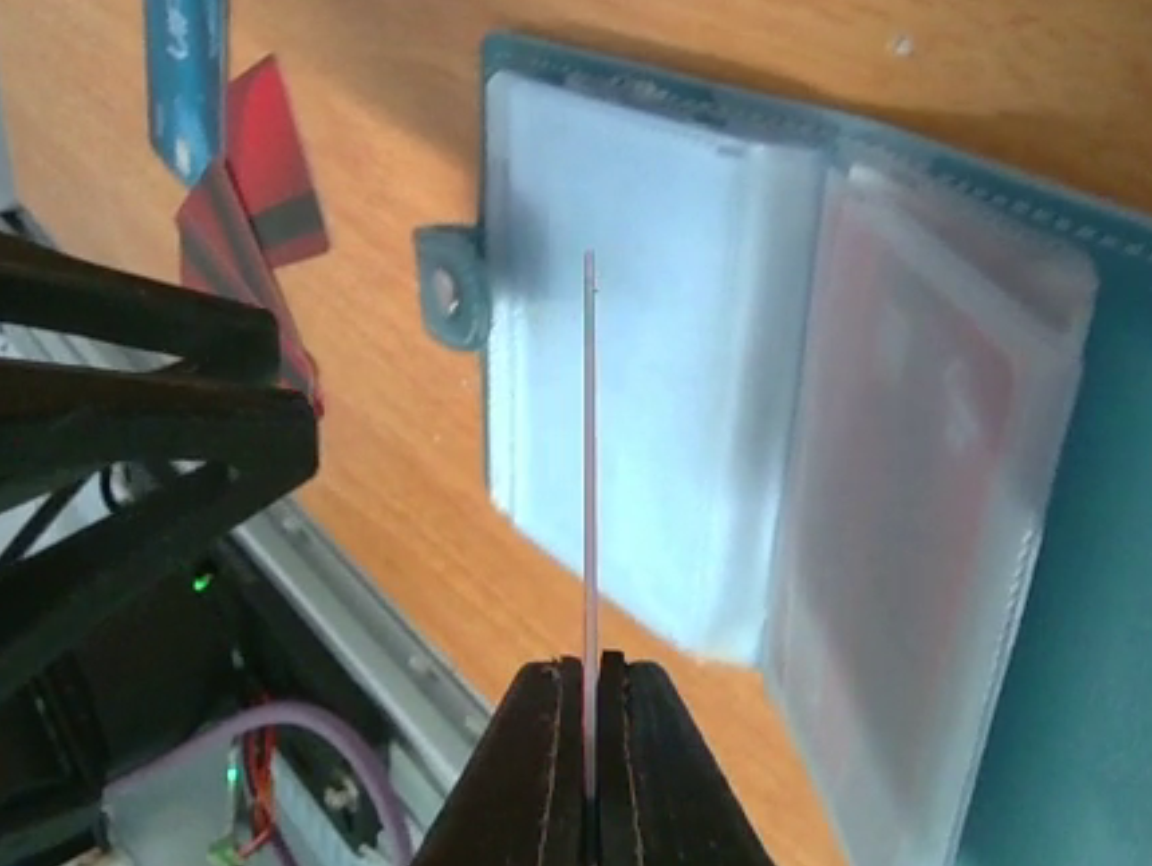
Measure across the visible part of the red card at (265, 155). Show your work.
Actual size: about 5.3 cm
Endpoints: (242, 76), (296, 261)
Size in pixels = sqrt((296 - 242)^2 + (261 - 76)^2) = 193 px
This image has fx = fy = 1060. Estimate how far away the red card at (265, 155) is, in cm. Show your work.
Depth = focal length * actual size / size in pixels = 1060 * 5.3 / 193 = 29.1 cm
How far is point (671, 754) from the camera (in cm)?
7.4
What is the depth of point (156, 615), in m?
0.377
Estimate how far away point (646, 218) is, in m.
0.168
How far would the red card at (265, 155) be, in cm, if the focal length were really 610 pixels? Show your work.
Depth = focal length * actual size / size in pixels = 610 * 5.3 / 193 = 16.8 cm
